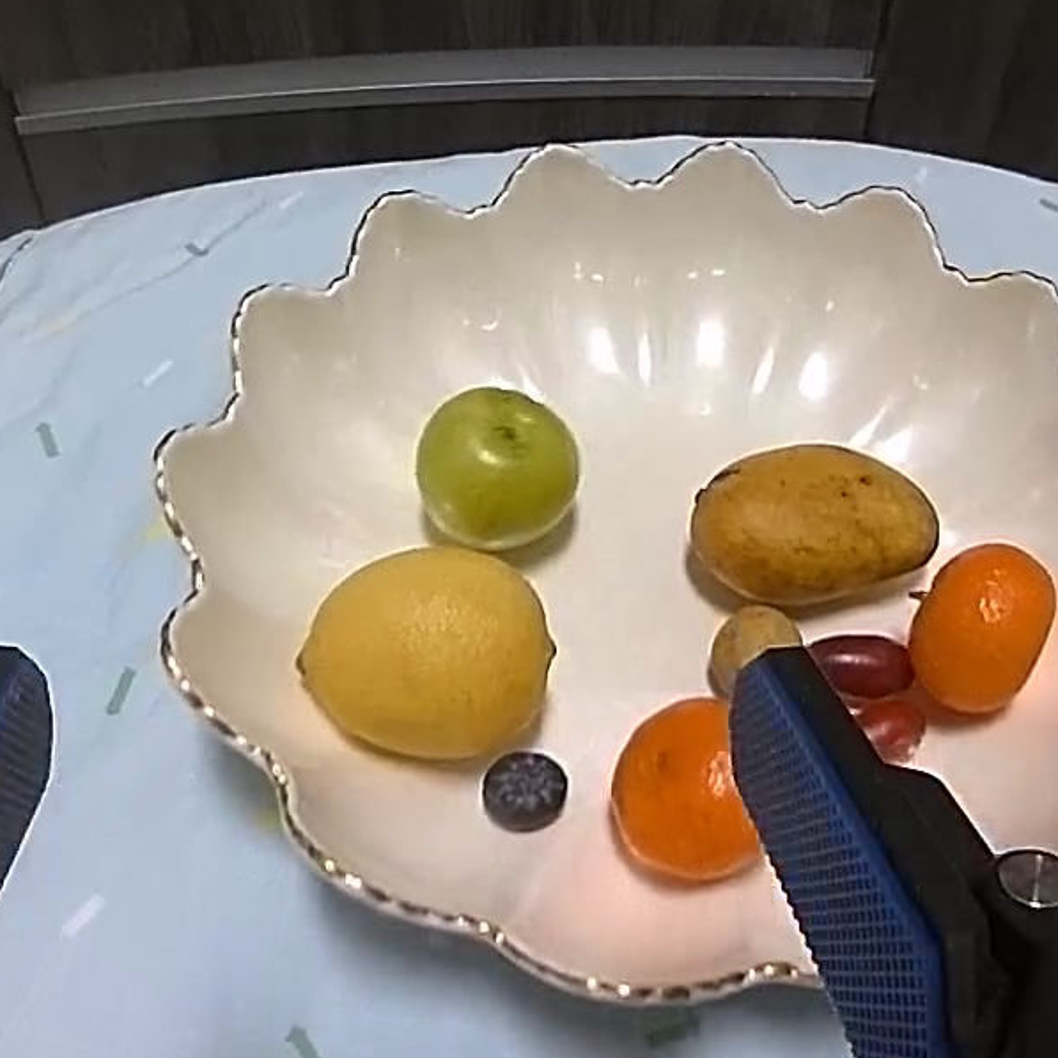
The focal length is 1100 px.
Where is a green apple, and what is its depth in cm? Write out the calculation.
Position in the image: (497, 466)
Opposite edges: (415, 470), (580, 470)
Size in pixels = 580 - 415 = 165 px
Actual size ≈ 4.8 cm
Depth = focal length · actual size / size in pixels = 1100 · 4.8 / 165 = 32.0 cm
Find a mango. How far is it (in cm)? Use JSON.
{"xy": [812, 523], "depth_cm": 28.5}
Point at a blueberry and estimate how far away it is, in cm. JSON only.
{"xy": [523, 789], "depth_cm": 26.3}
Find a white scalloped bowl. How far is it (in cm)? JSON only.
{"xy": [759, 307], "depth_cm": 36.2}
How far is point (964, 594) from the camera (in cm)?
25.3
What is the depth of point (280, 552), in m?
0.306
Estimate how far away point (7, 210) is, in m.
0.756
